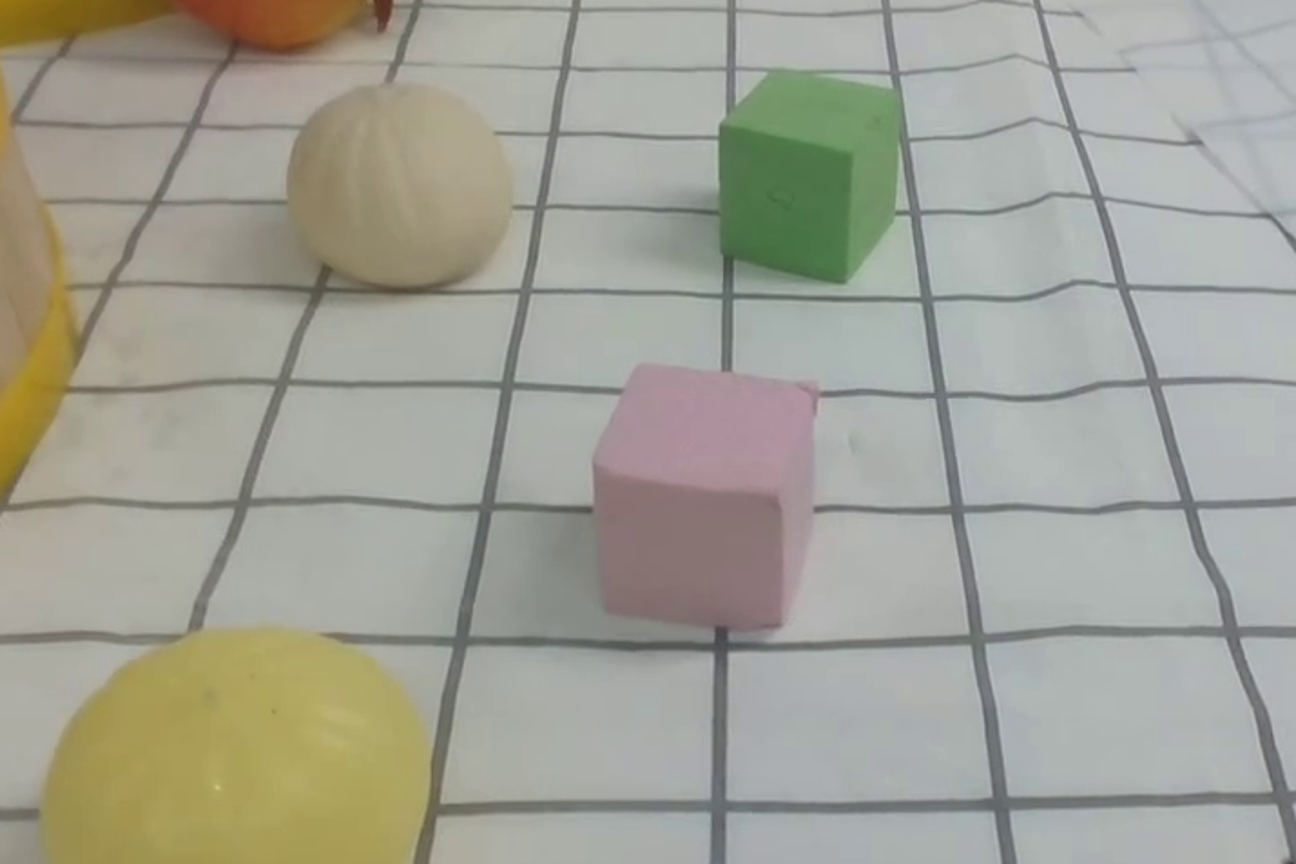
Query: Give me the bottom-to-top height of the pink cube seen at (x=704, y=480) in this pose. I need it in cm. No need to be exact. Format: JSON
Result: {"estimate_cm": 3}
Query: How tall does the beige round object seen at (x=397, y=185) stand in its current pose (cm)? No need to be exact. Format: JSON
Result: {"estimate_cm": 4}
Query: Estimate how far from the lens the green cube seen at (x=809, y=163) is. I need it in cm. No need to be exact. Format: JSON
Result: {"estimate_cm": 38}
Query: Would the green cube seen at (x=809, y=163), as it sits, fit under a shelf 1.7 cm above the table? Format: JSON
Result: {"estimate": false}
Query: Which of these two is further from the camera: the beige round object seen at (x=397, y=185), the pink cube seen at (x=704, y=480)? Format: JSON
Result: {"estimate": "beige round object"}
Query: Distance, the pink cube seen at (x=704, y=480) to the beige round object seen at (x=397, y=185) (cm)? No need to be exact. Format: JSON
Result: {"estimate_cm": 13}
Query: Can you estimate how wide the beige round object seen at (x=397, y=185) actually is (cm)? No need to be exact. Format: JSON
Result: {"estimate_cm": 5}
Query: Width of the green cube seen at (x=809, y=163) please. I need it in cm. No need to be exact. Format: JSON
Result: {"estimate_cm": 4}
